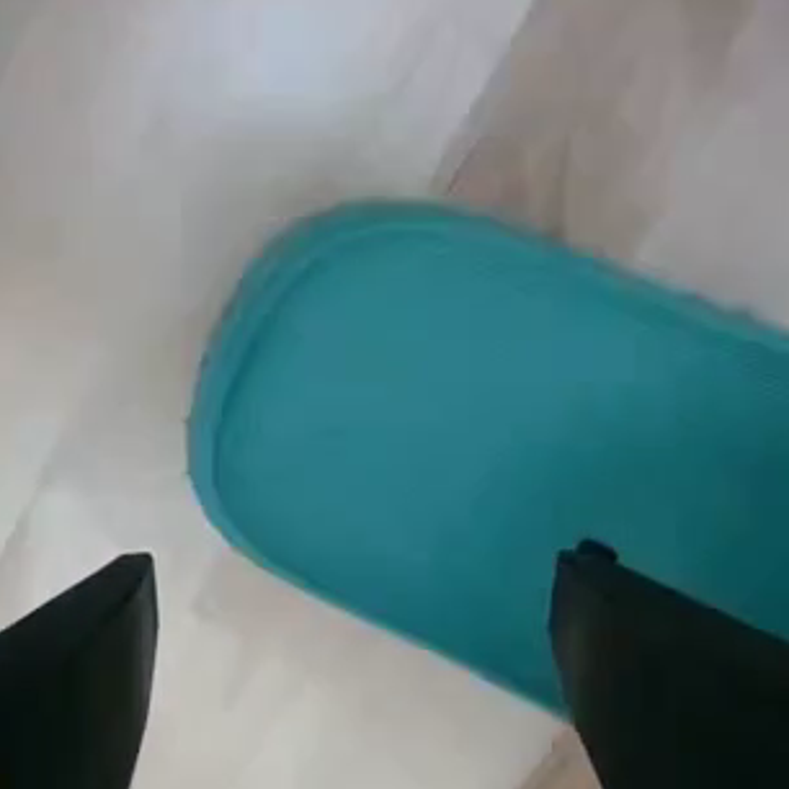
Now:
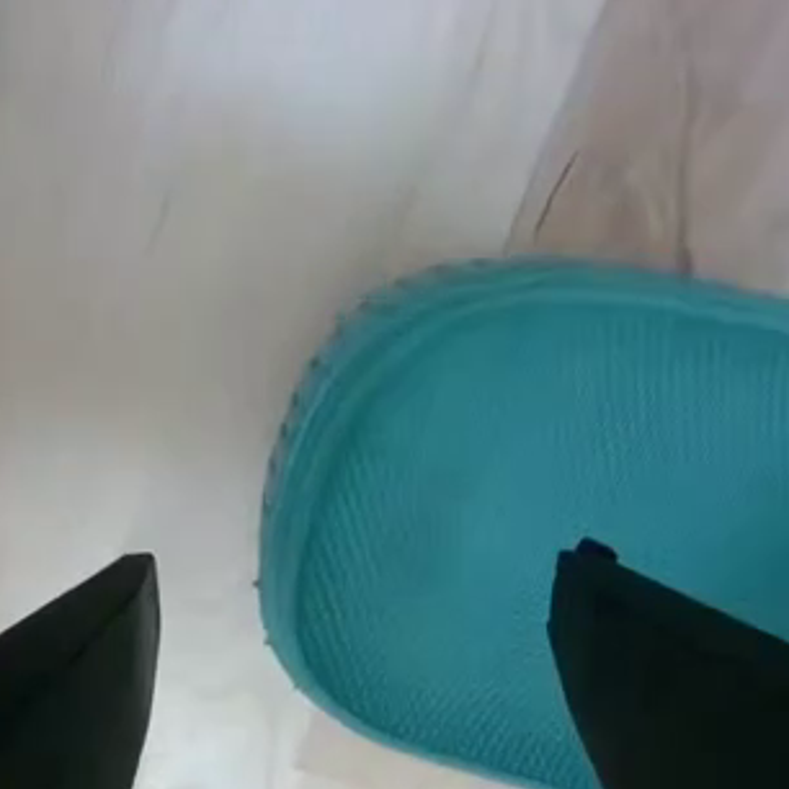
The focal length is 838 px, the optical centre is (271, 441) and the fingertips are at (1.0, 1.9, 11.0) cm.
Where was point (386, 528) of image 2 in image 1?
[295, 396]
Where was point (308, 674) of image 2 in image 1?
[217, 504]
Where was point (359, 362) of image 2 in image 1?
[292, 261]
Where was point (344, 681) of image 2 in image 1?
[242, 514]
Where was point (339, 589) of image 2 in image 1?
[249, 439]
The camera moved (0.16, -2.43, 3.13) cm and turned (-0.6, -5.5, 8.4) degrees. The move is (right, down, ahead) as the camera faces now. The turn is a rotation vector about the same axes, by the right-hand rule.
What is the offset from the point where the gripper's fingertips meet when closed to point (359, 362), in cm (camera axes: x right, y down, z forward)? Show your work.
In image 1: (292, 261)
Lens distortion: small
With the camera's turn undone = (292, 261) rotated by (0.6, 5.5, -8.4) degrees = (345, 244)
Parallax in y = 244 − 362 = -118 px
Pixels from centre = 244 − 441 = -197 px
Depth = (focal length × move down − pixels from centre × move ahead) / parallax = (838 × (-2.43) − (-197) × 3.13) / (-118) = (-2036.34 − (-616.61)) / (-118) = -1419.73 / (-118) = 12.0 cm
Right of the camera = (x − centre x) × depth / focal length = (359 − 271) × 12.0 / 838 = 1.3 cm
Down from the camera = (y − centre y) × depth / focal length = (362 − 441) × 12.0 / 838 = -1.1 cm
From the fingertips = (right, down, depth) − fingertips = (1.3, -1.1, 12.0) − (1.0, 1.9, 11.0) = (0.3, -3.0, 1.0) cm
Between the fingers? no
